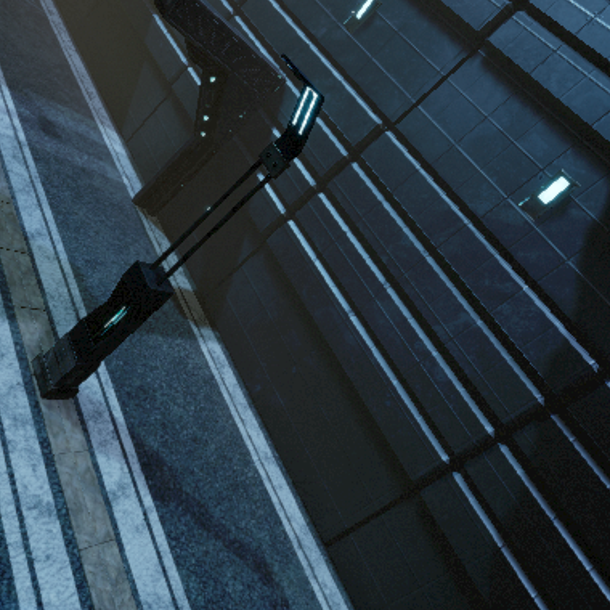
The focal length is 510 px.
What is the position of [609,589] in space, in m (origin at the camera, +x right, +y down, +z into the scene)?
(4.30, 4.01, 7.95)

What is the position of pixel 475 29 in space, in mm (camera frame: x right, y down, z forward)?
(3302, -5378, 9763)

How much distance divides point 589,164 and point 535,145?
3.12 feet

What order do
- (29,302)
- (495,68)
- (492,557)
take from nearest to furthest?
(29,302) < (492,557) < (495,68)

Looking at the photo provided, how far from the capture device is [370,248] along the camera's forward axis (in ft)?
34.0

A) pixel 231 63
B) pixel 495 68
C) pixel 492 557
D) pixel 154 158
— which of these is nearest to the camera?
pixel 492 557

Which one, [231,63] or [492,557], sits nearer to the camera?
[492,557]

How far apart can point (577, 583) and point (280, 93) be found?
10882 mm

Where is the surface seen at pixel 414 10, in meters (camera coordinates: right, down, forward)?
(2.34, -6.36, 10.69)

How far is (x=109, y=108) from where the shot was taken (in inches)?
610

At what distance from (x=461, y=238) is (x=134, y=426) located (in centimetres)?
653

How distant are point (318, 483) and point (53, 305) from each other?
603 cm

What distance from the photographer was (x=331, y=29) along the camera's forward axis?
11.7 meters

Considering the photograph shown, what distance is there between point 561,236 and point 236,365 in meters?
7.06

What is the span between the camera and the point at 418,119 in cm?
1036

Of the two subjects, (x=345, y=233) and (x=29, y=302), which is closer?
(x=29, y=302)

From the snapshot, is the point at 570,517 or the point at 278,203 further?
the point at 278,203

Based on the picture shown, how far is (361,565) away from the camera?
9872 millimetres

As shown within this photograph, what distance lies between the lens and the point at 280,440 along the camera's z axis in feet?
36.2

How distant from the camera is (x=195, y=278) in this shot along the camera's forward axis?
1279cm

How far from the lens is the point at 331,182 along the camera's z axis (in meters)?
10.9

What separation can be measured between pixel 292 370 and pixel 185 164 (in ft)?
19.4

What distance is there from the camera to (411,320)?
385 inches
